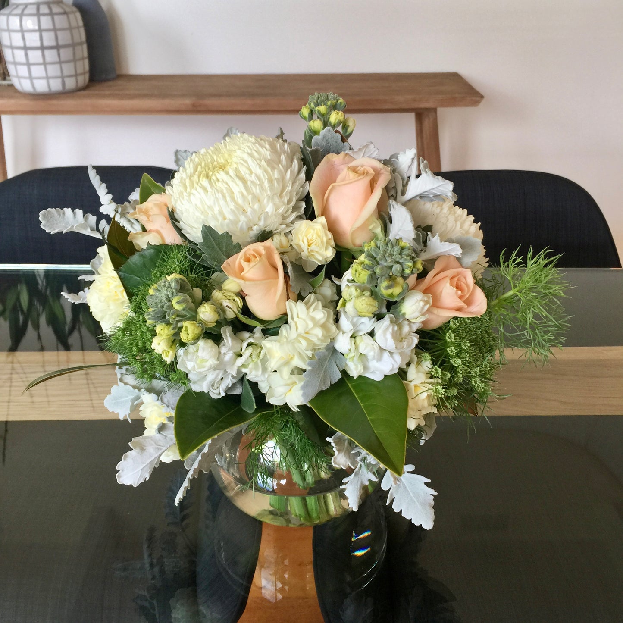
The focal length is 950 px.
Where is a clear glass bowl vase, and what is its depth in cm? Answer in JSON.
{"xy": [278, 486], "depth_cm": 78.0}
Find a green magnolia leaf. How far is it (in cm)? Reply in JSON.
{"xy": [368, 415], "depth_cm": 65.7}
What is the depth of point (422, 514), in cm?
67.5
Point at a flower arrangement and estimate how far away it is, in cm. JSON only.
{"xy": [304, 310], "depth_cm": 64.2}
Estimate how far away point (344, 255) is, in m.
0.698
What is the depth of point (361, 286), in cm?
64.3
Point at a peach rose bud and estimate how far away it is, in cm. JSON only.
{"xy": [349, 197], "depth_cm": 65.3}
